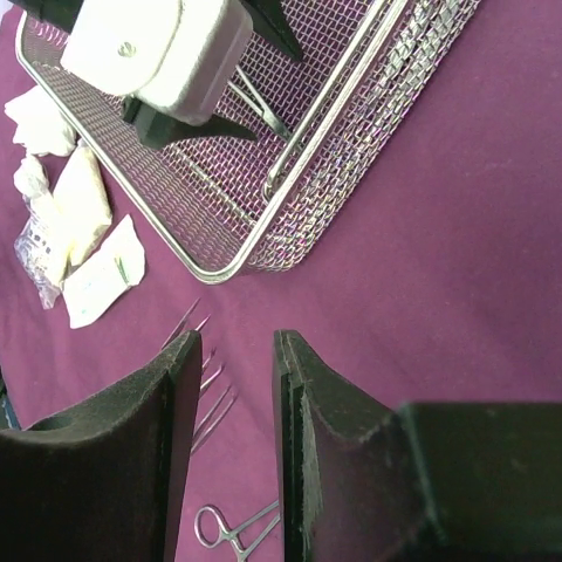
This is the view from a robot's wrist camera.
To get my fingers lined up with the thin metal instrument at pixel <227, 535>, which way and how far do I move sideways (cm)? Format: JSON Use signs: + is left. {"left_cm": 1.5}
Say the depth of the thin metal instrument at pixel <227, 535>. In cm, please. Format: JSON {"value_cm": 32.1}
